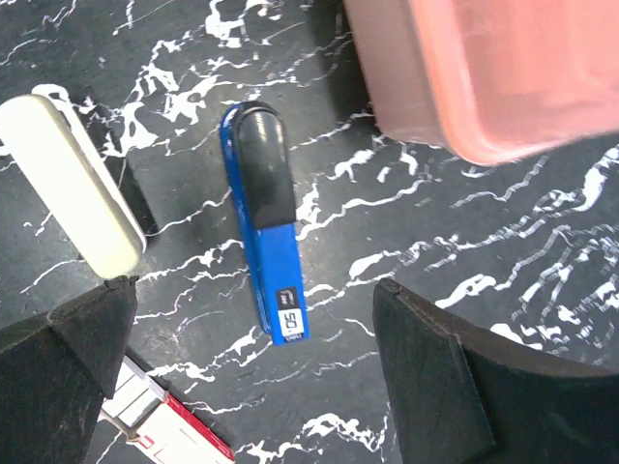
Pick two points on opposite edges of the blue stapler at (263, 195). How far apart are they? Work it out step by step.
True size ≈ 14.4 cm
Endpoints: (246, 103), (290, 341)
Apparent size = √((290 - 246)² + (341 - 103)²) = 242 px
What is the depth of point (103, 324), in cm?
12.1
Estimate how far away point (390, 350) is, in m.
0.13
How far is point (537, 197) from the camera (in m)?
0.31
